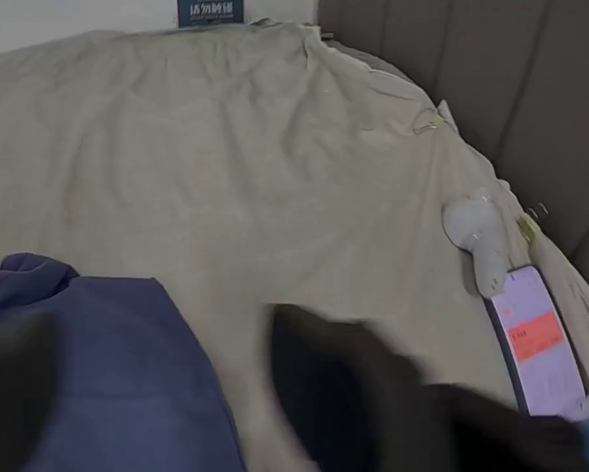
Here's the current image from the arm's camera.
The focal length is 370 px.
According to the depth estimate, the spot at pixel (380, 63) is 576 mm from the camera.
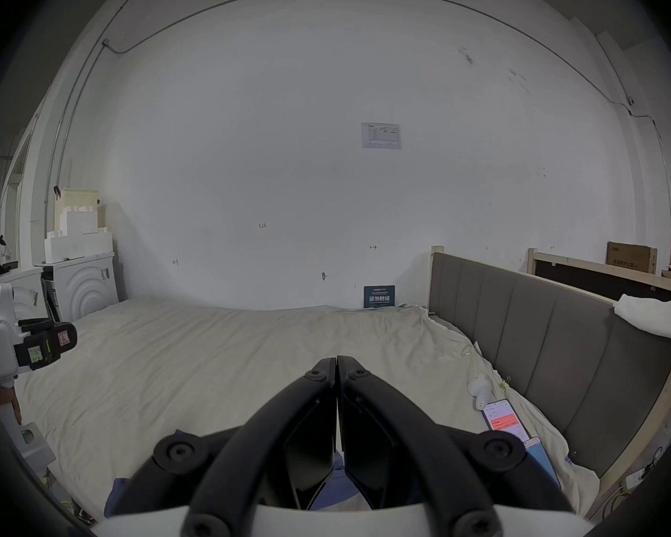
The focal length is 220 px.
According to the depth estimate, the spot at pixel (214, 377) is 555 mm from the camera.
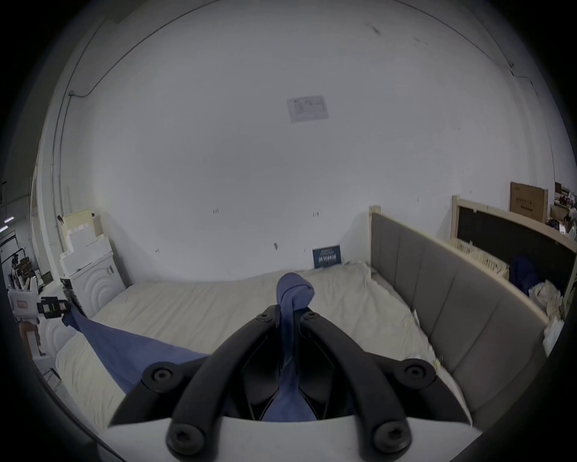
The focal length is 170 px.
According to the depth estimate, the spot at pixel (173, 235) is 1058 mm from the camera.
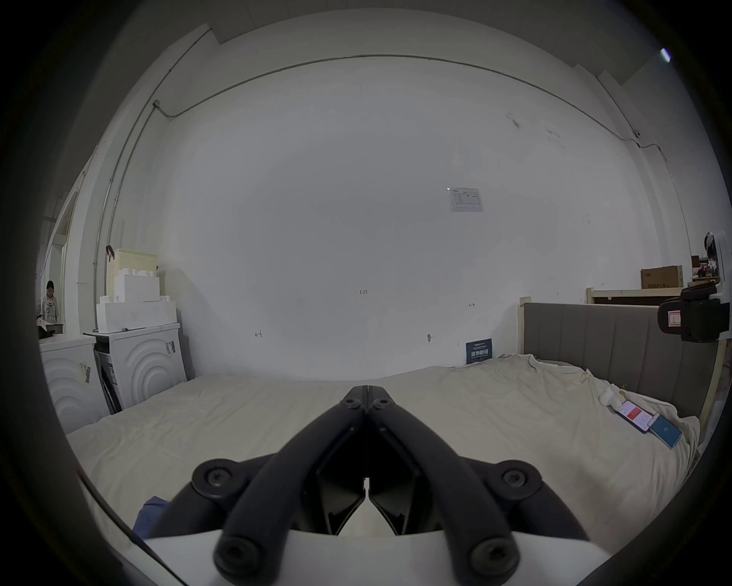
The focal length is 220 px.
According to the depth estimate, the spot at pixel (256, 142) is 1174 mm from the camera.
